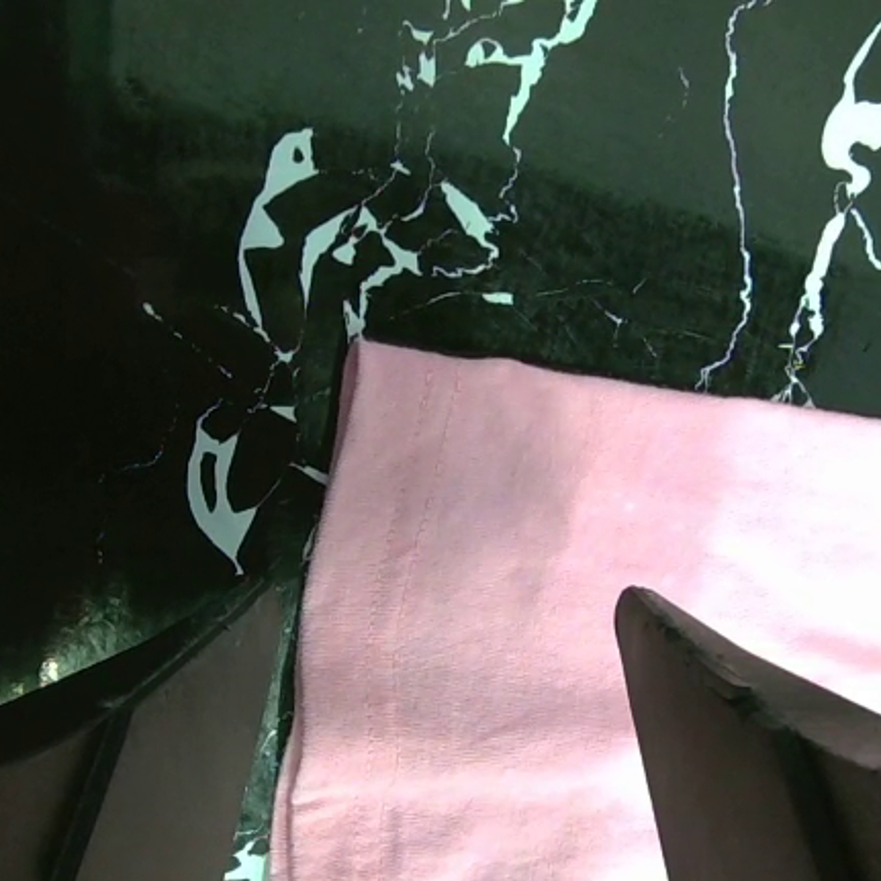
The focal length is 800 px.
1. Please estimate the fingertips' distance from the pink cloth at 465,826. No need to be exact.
approximately 7 cm
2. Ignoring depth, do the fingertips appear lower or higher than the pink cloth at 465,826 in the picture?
higher
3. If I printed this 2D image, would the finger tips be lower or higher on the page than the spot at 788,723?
higher
